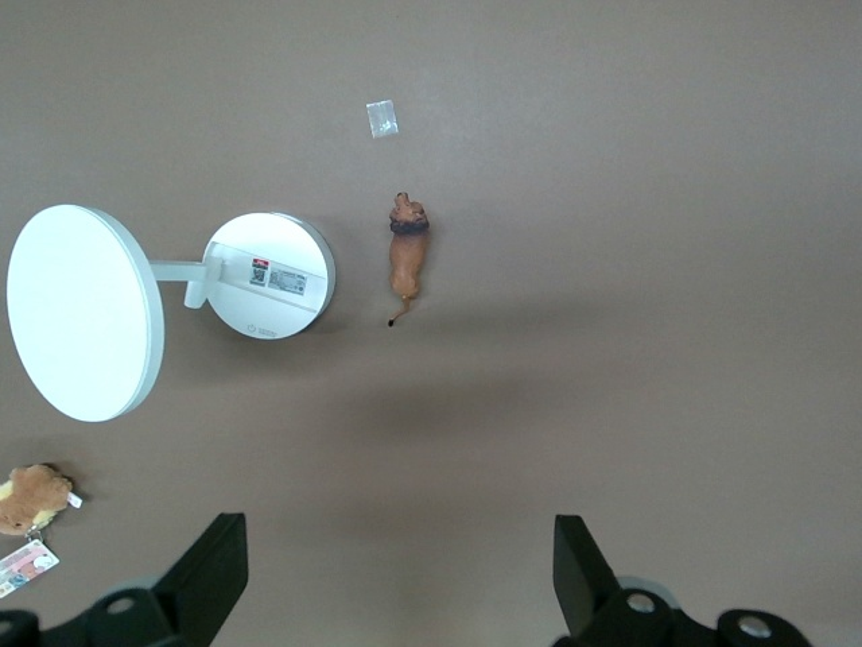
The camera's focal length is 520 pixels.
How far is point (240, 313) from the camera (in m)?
0.488
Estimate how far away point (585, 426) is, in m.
0.549
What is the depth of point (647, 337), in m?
0.527
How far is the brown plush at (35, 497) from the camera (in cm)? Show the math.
Real size: about 6.8 cm
Edge pixels: (35, 465), (35, 529)
Size in pixels = 529 - 465 = 64 px
Distance from the camera = focal length * real size / size in pixels = 520 * 6.8 / 64 = 55.2 cm
